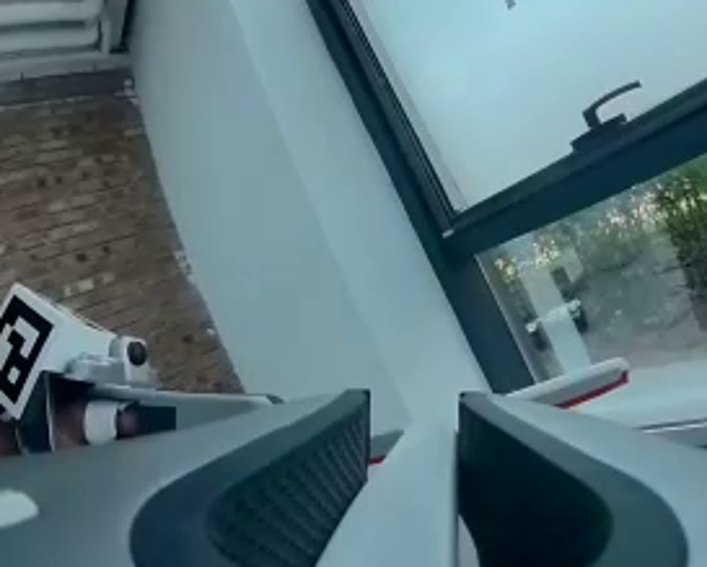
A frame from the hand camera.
(1) Would you say the surface at (x=293, y=436) is behind the surface at (x=327, y=381), depth-wise, from the camera's view?
Solution: No
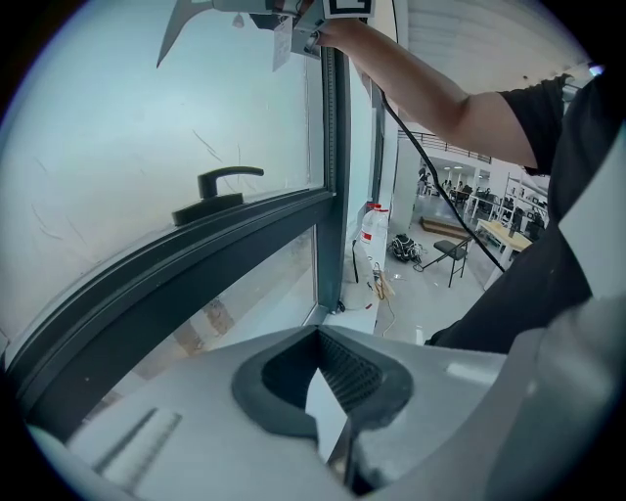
(2) Would you say the surface at (x=385, y=188) is behind the surface at (x=188, y=299), depth-wise, from the camera's view?
Solution: Yes
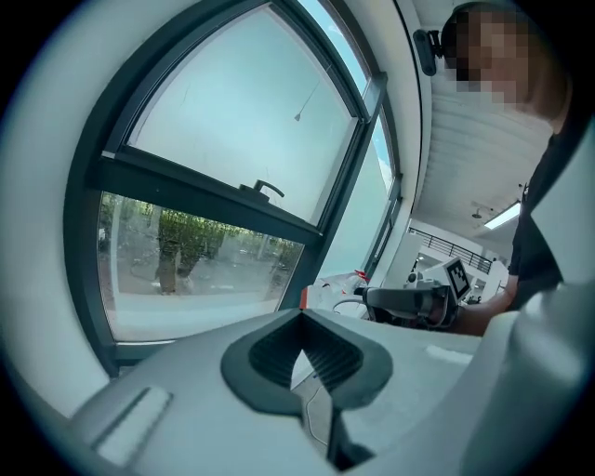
(3) Would you say the surface at (x=288, y=156) is behind the surface at (x=323, y=170), depth-wise, from the camera's view?
Solution: No
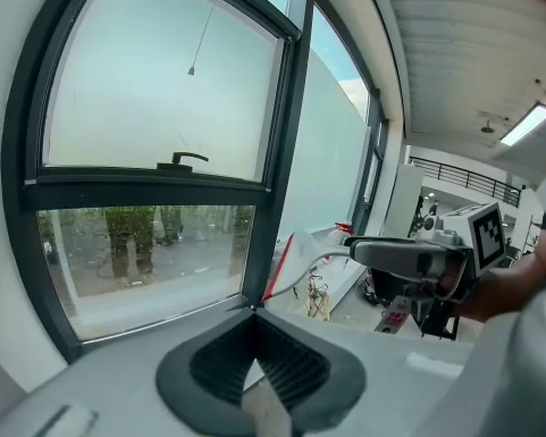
(4) Would you say the surface at (x=403, y=186) is behind the surface at (x=242, y=68), depth-wise, from the camera's view?
Solution: Yes
